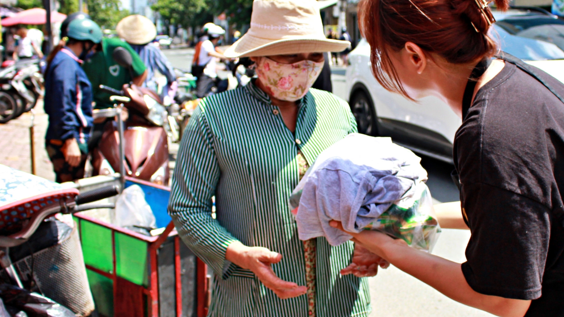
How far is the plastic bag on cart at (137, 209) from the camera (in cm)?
341.6
